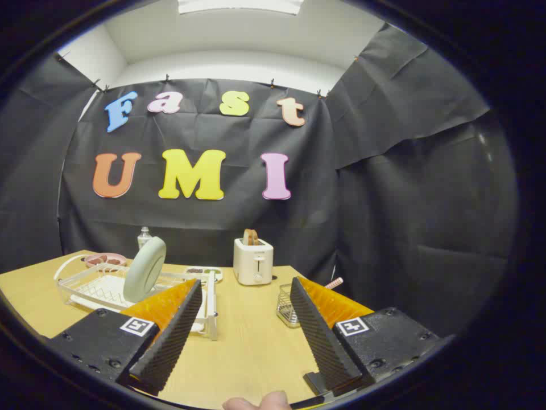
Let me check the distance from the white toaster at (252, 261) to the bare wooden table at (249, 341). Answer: 34.9 cm
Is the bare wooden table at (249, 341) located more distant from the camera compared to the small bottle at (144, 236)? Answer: No
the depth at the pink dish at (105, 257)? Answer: 54.0 cm
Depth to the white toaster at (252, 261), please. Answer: 59.2 cm
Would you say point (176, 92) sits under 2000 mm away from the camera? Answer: Yes
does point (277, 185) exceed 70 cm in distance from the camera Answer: Yes
